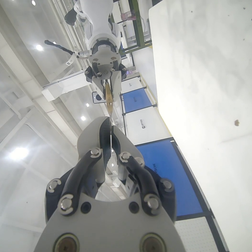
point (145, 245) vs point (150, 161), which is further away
Point (150, 161)

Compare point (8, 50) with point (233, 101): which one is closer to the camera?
Point (233, 101)

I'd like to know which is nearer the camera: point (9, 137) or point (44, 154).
Point (9, 137)

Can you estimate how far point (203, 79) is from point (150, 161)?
2.25 meters

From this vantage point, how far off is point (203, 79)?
0.30 meters

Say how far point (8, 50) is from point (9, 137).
2.29 meters

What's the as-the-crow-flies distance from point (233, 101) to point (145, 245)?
0.28 meters

